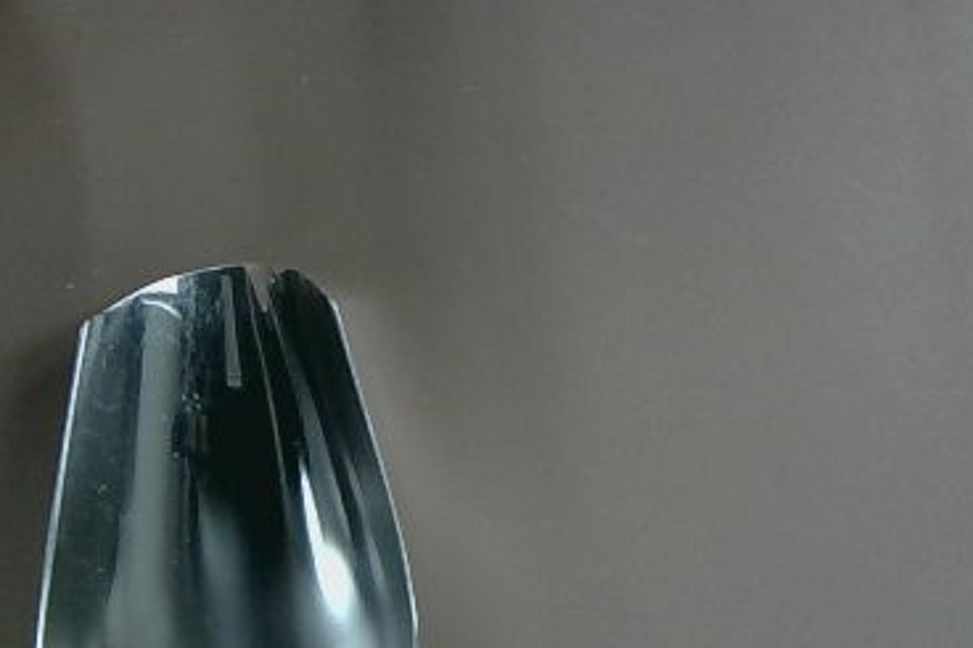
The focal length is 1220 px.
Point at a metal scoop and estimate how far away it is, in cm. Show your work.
Position in the image: (228, 622)
Opposite edges: (46, 573), (408, 573)
Span in the image = 408 - 46 = 362 px
Physical span ≈ 9.3 cm
Depth = focal length · physical span / span in the image = 1220 · 9.3 / 362 = 31.3 cm
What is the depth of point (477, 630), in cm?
34.3
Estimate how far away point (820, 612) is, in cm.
33.9
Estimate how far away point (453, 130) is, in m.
0.34
